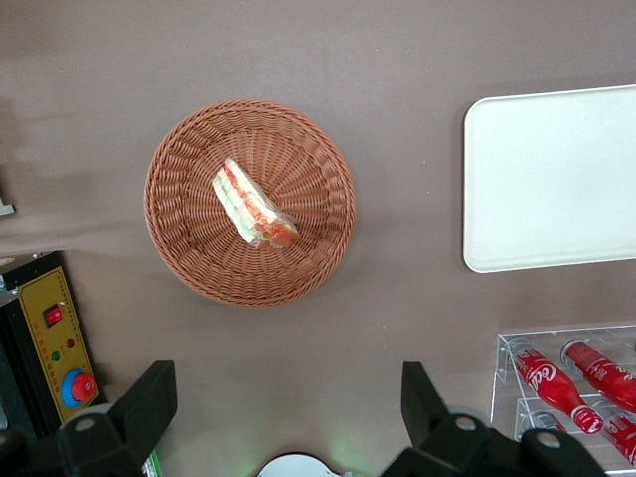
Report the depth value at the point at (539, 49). 21.3 inches
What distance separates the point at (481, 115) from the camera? 22.1 inches
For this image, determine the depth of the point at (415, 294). 24.9 inches
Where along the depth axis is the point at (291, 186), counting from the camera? 22.5 inches
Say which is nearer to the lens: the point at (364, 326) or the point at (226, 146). the point at (226, 146)
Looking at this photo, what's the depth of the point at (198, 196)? 22.6 inches
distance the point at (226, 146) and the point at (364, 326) 14.2 inches
